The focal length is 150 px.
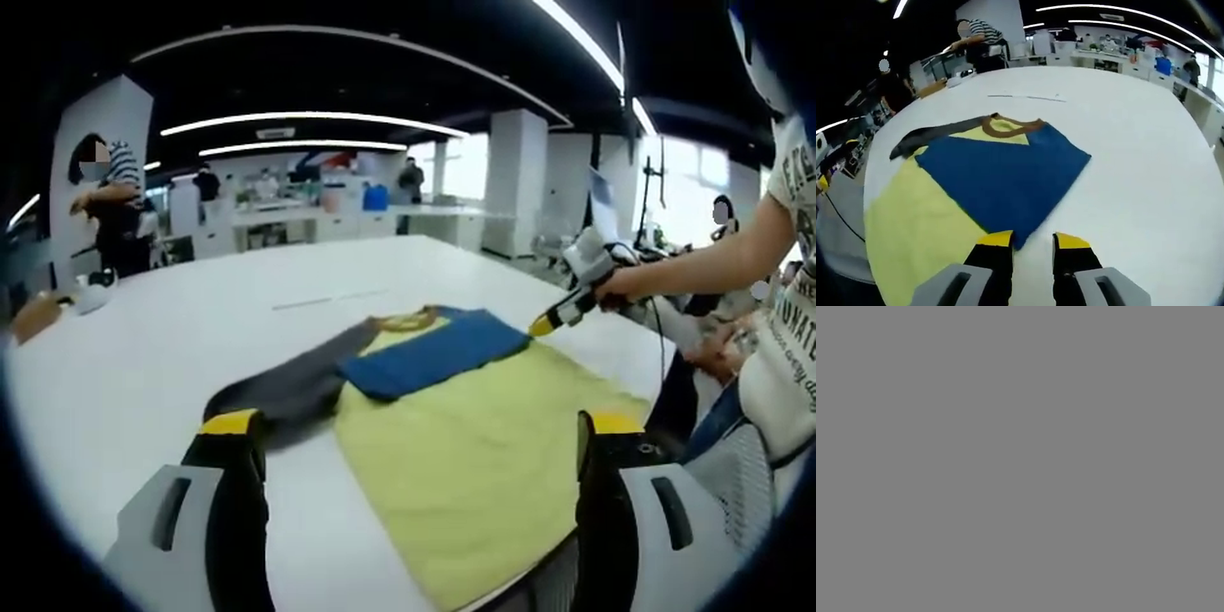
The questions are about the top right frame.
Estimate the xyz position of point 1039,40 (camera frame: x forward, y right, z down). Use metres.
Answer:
(1.841, 0.266, -1.834)

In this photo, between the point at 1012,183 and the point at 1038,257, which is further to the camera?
the point at 1012,183

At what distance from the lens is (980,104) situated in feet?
1.483

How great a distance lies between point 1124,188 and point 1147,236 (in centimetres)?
6.7

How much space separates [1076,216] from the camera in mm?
131

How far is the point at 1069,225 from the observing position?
0.125 metres

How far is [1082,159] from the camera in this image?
0.179 meters

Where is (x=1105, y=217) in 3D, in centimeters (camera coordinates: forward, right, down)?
(12.1, 8.7, 6.5)

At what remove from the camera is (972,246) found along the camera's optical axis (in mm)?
124

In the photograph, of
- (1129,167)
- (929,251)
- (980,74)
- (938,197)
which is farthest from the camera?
(980,74)

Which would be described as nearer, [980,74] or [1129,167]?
[1129,167]

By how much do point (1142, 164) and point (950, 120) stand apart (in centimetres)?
47.4

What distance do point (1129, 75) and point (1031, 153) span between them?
214.9 cm

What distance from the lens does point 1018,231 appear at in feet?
0.411

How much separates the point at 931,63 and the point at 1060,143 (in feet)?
19.058

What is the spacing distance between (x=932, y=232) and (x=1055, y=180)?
16.7cm

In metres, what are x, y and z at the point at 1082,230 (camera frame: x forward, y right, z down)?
(0.118, 0.059, 0.074)

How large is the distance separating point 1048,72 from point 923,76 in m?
5.407

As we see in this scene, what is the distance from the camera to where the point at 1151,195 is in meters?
0.120

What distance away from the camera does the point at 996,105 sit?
1.331ft

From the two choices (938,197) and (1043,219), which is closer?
(1043,219)

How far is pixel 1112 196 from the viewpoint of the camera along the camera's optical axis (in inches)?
5.38

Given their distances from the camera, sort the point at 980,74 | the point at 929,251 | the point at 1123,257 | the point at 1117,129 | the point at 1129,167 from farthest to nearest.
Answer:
1. the point at 980,74
2. the point at 1117,129
3. the point at 1129,167
4. the point at 929,251
5. the point at 1123,257
